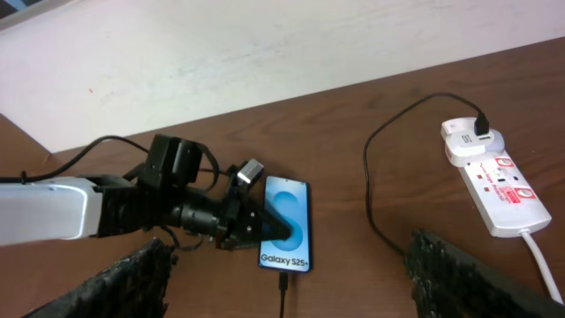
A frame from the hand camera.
How far forward of the tool tip is the phone located at (285,254), along the tool axis? -> About 24.2 centimetres
How much do the fingers need to go left or right to get in line with the phone located at (285,254)? -> Right 0.7 centimetres
